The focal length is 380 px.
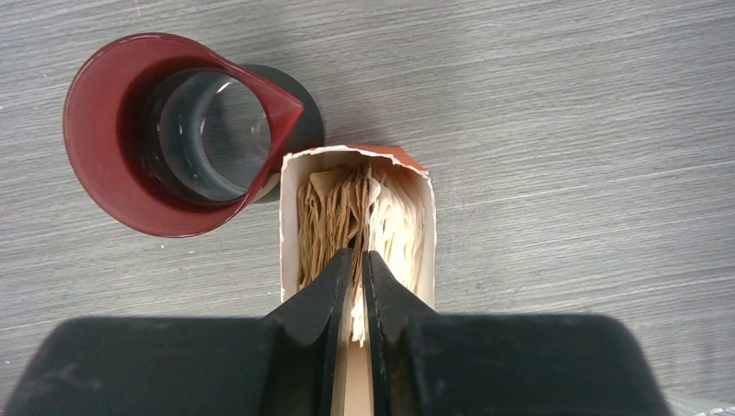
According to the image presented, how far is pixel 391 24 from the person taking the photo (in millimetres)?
246

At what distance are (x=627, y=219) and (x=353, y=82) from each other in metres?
0.223

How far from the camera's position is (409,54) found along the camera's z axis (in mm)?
249

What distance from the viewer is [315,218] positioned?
0.513 ft

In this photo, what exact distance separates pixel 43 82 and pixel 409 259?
0.904 feet

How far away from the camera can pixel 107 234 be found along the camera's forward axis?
27.4 centimetres

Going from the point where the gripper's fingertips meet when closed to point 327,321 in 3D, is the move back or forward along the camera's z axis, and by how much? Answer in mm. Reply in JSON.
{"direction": "back", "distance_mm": 71}

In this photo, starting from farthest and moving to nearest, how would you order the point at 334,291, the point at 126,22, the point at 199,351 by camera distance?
the point at 126,22 > the point at 334,291 > the point at 199,351

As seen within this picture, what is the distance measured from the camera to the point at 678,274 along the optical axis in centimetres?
28.3

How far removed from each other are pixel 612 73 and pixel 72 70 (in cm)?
36.6

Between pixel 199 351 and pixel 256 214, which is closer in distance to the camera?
pixel 199 351

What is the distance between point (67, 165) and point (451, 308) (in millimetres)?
299

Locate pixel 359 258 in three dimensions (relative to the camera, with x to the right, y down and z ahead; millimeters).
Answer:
(-2, 19, 158)

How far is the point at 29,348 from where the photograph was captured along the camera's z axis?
0.959 ft

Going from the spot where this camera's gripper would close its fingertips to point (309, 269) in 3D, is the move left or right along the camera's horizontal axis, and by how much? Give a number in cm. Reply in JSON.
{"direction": "left", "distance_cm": 2.0}

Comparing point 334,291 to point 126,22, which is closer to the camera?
point 334,291

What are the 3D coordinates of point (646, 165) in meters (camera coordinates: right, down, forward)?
(0.203, -0.033, 0.265)

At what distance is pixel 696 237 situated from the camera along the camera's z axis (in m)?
0.277

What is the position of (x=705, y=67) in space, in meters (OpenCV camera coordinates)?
(0.233, -0.099, 0.252)

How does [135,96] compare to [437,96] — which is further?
[437,96]

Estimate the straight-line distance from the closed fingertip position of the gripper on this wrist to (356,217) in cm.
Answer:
1.7

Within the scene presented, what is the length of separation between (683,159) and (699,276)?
93 mm

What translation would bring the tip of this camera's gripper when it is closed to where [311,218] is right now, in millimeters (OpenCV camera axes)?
(-19, -15, 9)

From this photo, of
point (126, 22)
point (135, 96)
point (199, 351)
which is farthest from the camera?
point (126, 22)

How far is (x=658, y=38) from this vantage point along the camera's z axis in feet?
0.813

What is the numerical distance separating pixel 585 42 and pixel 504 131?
0.253 ft

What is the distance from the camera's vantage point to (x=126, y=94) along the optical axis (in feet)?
0.493
